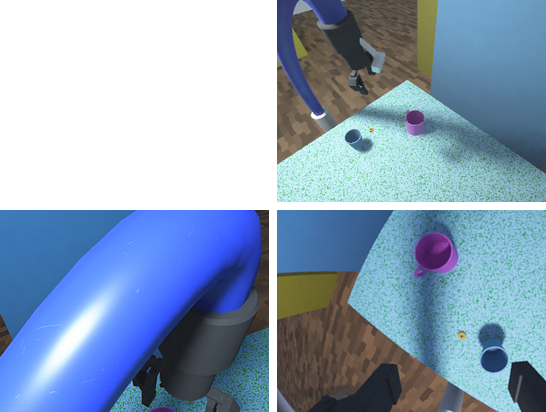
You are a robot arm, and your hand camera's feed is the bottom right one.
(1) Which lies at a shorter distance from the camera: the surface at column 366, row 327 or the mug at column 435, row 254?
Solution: the mug at column 435, row 254
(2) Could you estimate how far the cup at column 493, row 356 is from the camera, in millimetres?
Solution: 421 mm
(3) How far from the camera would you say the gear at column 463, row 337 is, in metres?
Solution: 0.457 m
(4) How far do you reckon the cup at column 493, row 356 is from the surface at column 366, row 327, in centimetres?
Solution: 121.9 cm
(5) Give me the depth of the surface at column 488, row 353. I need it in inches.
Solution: 17.3 in
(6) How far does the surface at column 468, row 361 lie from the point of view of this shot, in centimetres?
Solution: 47.2 cm
